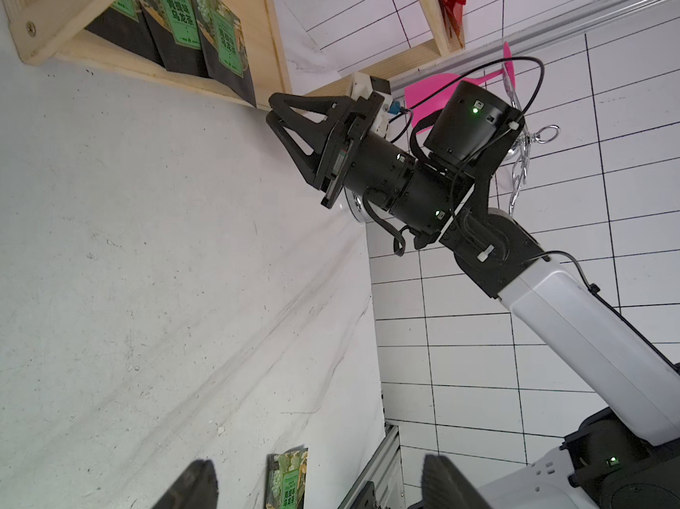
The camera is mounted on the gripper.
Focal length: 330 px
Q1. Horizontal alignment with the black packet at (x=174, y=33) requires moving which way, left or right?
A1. left

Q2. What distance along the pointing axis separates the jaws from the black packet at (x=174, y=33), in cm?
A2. about 25.8 centimeters

